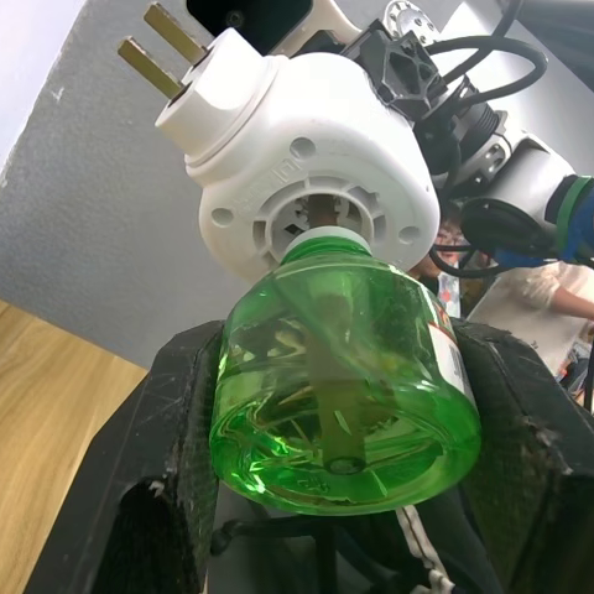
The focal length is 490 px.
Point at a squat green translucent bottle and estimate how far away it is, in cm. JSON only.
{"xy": [343, 380], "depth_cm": 6.7}
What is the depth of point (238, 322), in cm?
8.3
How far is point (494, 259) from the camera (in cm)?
31.1
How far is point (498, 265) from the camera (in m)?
0.31
